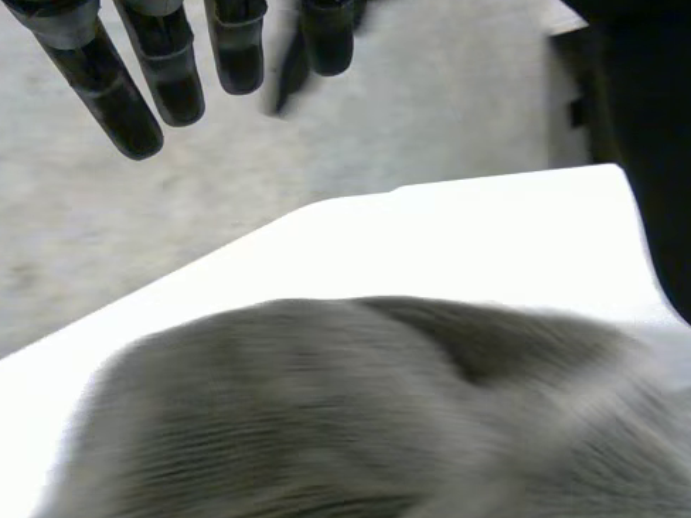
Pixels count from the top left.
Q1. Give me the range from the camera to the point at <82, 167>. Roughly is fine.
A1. The camera is 0.64 m from the point at <82, 167>.

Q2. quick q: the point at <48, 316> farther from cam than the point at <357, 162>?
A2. no

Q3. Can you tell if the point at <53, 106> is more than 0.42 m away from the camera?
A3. yes

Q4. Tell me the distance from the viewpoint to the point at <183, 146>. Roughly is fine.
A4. The depth is 0.74 m.

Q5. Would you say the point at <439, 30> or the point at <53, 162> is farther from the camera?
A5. The more distant is the point at <439, 30>.

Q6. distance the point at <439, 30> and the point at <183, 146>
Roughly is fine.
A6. About 0.65 m apart.

